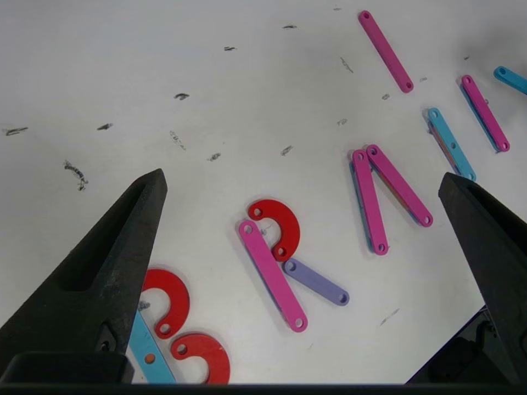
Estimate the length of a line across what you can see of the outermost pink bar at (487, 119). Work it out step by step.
Physical size ≈ 13.0 cm
Endpoints: (464, 76), (505, 151)
Size in the image = √((505 - 464)² + (151 - 76)²) = 85 px
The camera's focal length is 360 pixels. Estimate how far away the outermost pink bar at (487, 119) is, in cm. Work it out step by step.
Distance = focal length × physical size / size in the image = 360 × 13.0 / 85 = 55.1 cm
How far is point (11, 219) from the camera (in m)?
0.32
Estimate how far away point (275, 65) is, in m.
0.44
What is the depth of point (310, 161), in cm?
42.6
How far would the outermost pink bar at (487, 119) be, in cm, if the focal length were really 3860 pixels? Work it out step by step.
Distance = focal length × physical size / size in the image = 3860 × 13.0 / 85 = 590.4 cm
